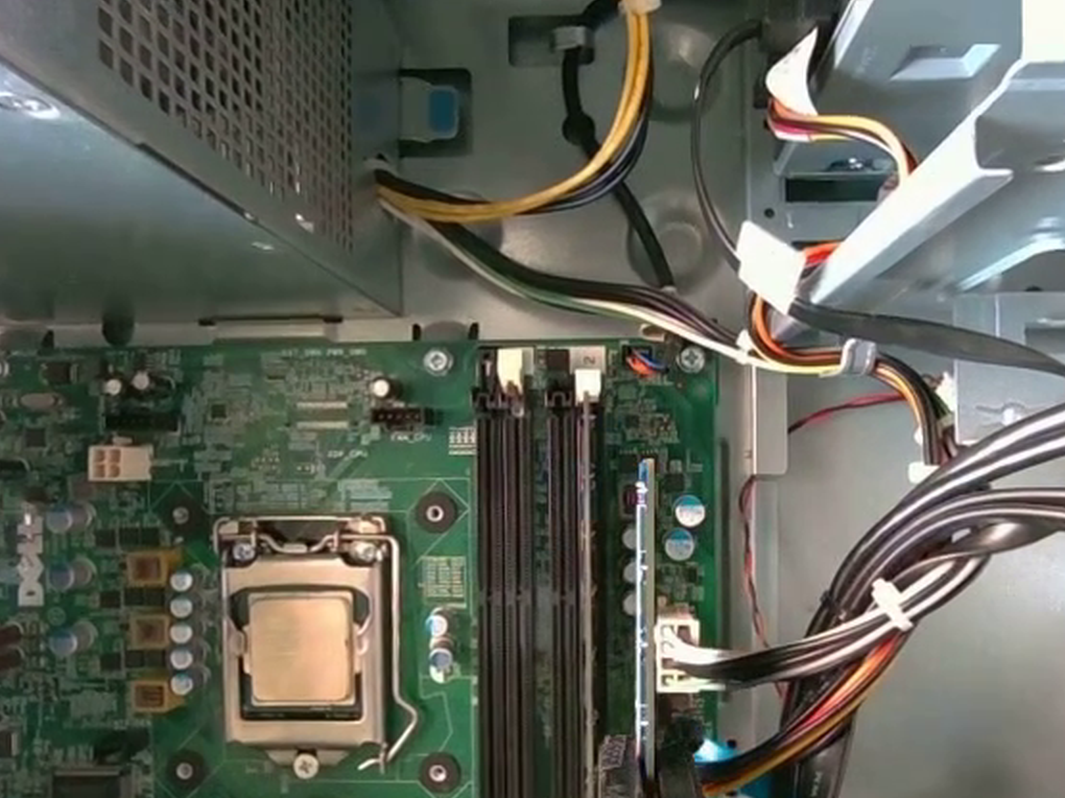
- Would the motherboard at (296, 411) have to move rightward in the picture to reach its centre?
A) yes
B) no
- A
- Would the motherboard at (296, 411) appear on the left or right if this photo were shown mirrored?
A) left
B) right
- B
